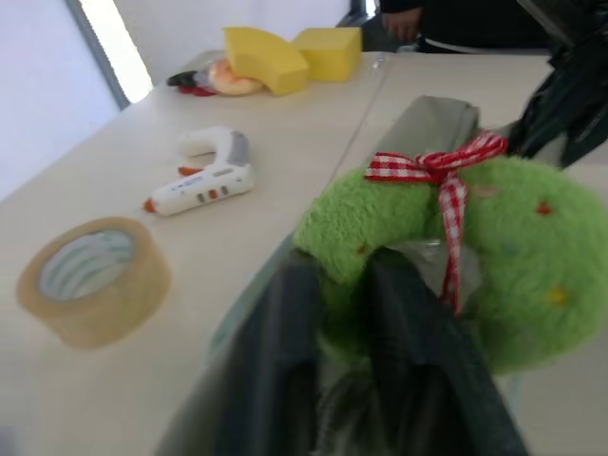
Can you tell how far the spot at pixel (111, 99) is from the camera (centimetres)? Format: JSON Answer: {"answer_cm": 81.4}
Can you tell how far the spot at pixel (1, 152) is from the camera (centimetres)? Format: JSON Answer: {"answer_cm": 62.5}
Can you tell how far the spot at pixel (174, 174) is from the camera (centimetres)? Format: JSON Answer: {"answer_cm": 44.6}
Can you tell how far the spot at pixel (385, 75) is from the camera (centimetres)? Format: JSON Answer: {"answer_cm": 59.7}
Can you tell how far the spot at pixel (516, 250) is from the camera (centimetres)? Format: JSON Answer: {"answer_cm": 7.6}
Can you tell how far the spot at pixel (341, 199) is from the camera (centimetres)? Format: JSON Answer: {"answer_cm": 8.7}
